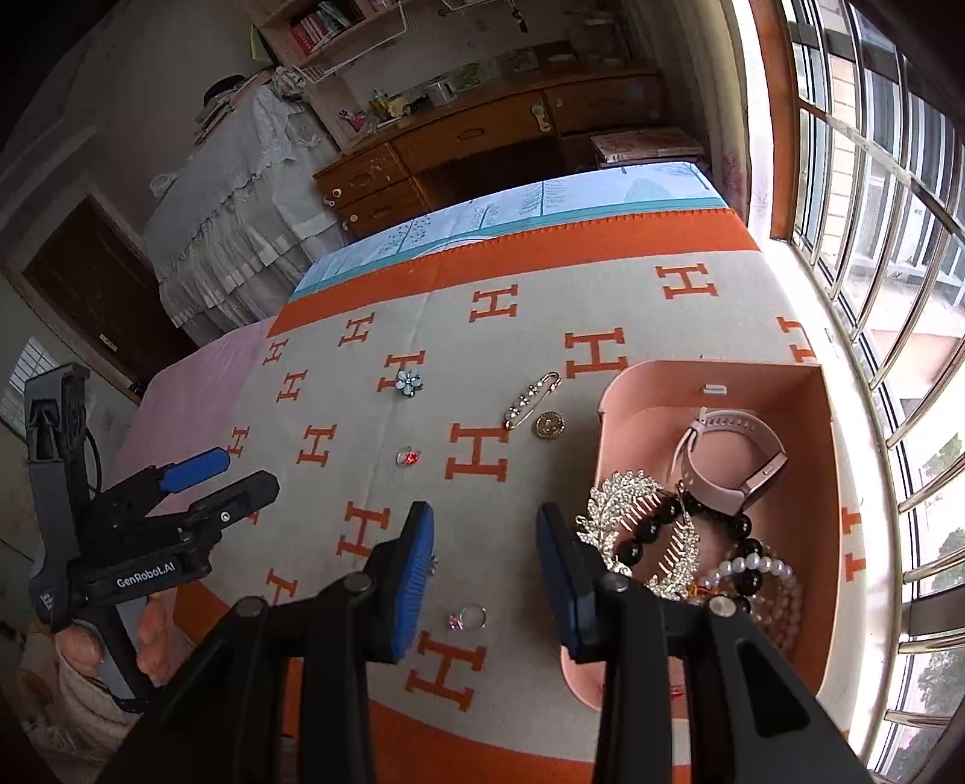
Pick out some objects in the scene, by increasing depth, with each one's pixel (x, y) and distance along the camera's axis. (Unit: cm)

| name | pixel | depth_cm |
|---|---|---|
| pink smartwatch | [731, 502] | 14.6 |
| silver ring | [471, 617] | 19.7 |
| round gold brooch | [549, 425] | 24.2 |
| silver ring | [406, 456] | 27.6 |
| brown wooden desk | [521, 129] | 82.4 |

